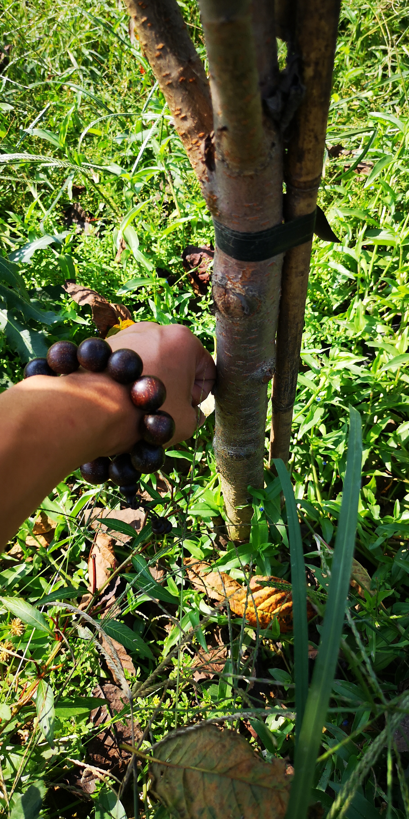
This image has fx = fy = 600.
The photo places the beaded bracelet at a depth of 13 inches.
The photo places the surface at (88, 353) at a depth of 13 inches.
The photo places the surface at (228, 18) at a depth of 9 inches.
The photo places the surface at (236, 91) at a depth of 10 inches.
